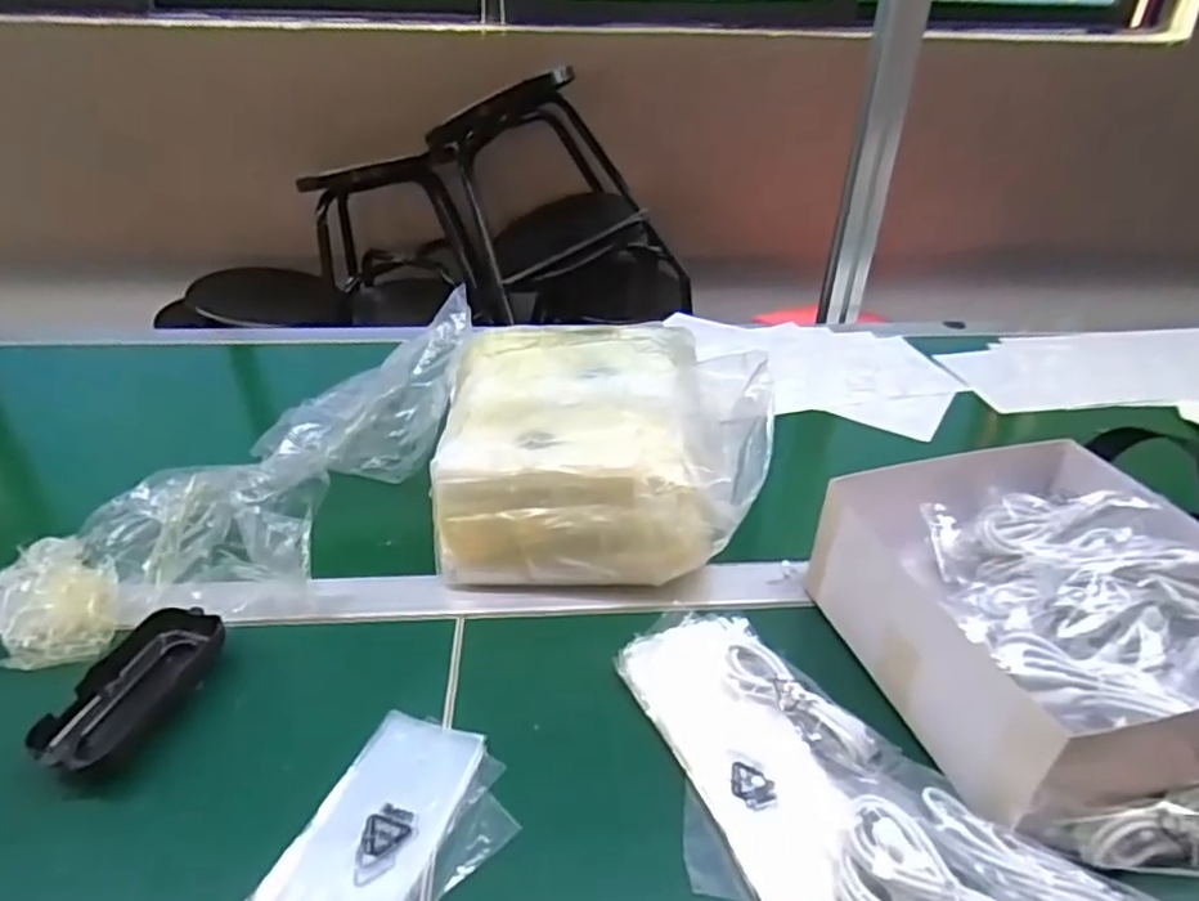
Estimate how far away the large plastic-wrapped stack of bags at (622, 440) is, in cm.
57.1
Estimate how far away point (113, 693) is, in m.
0.420
